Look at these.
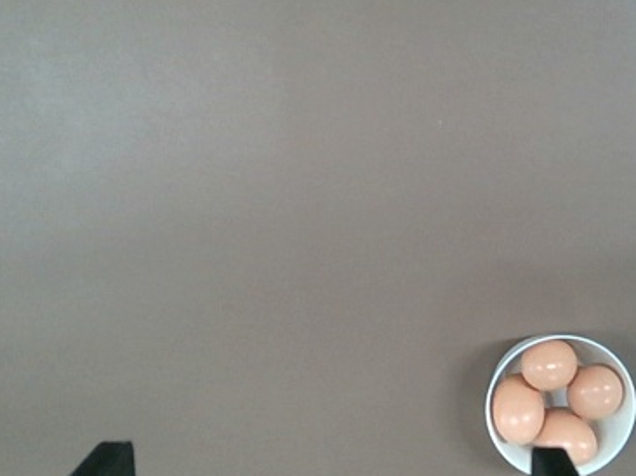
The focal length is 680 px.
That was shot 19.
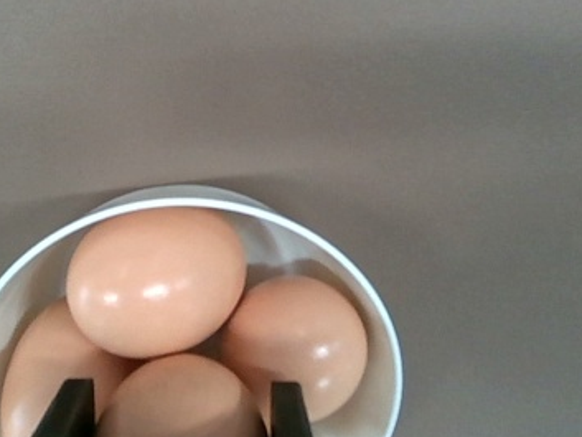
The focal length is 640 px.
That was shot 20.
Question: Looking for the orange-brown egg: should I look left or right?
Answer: Left

